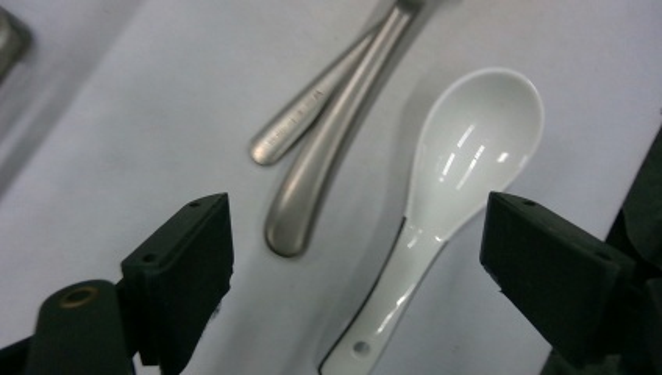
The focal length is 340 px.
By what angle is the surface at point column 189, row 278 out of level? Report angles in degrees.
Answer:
81
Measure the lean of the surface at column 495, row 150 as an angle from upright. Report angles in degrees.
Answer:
82
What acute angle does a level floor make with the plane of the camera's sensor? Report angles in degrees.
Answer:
7
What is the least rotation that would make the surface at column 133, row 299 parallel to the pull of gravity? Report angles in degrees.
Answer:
62
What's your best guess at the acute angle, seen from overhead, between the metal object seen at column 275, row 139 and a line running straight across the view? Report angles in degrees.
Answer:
48
